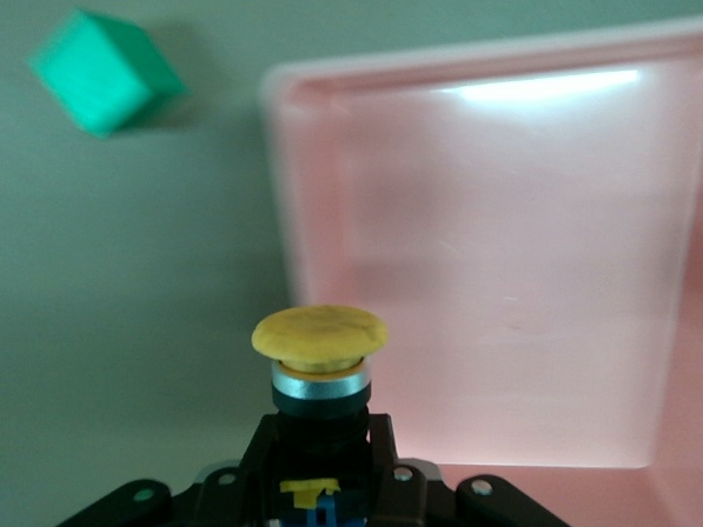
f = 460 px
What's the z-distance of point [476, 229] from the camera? 0.310 m
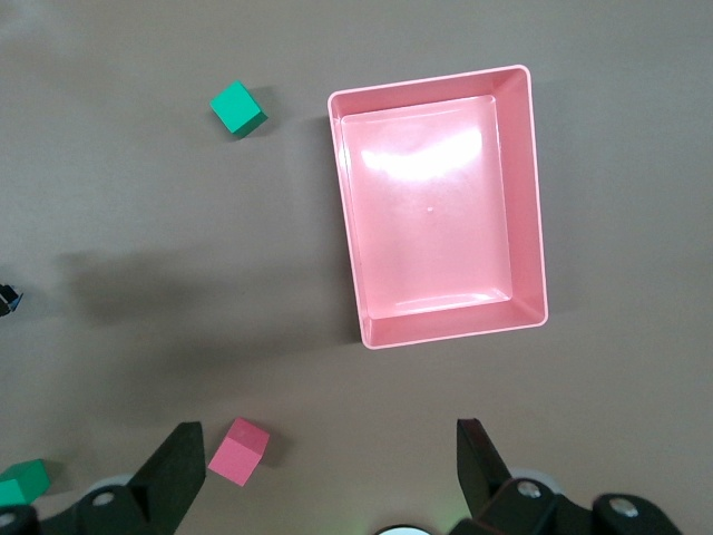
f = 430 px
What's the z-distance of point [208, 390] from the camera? 0.677 m
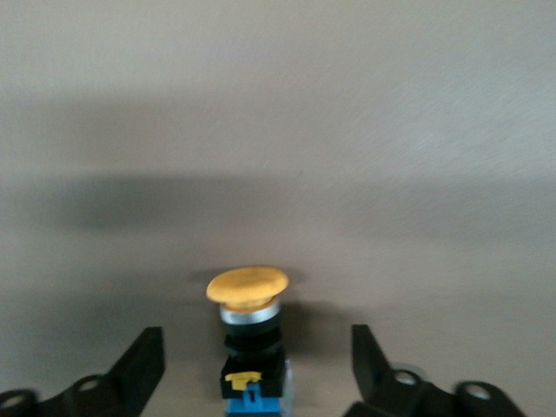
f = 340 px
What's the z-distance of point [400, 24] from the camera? 0.160 m
